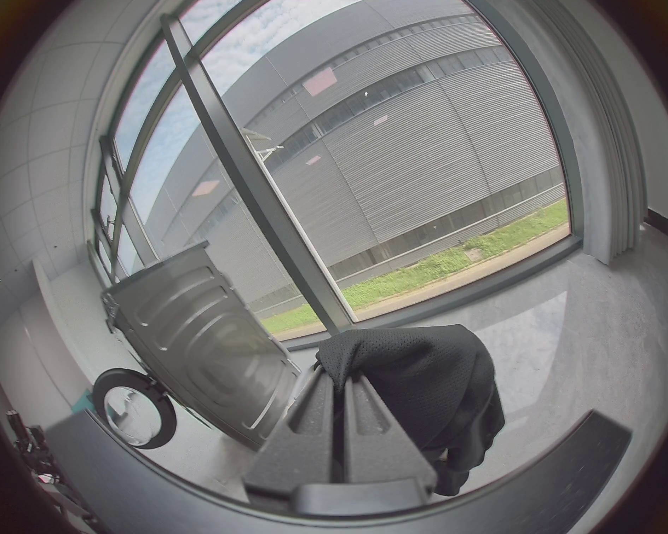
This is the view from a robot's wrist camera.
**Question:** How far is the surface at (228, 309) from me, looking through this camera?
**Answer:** around 58.2 cm

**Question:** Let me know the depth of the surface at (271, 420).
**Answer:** around 52.0 cm

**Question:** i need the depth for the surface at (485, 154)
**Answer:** around 52.7 cm

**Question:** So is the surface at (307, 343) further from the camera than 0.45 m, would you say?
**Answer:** yes

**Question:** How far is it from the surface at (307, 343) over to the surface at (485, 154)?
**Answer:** around 135.0 cm

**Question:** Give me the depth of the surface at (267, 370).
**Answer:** around 61.2 cm

